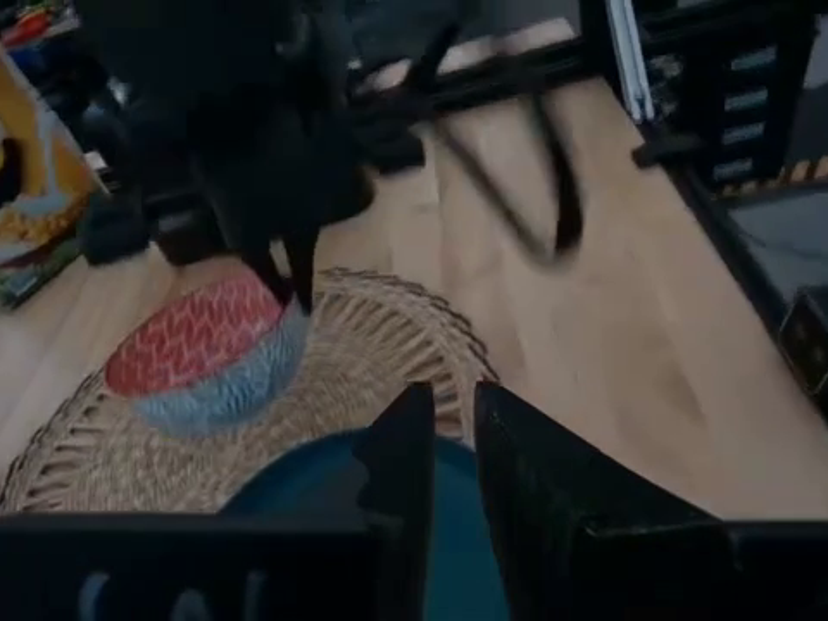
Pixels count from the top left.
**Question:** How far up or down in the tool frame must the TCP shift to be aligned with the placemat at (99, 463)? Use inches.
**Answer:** Down by 7.4 in

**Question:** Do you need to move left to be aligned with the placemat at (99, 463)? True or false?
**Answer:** True

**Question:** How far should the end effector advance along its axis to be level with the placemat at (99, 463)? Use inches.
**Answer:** Approx. 9.9 in

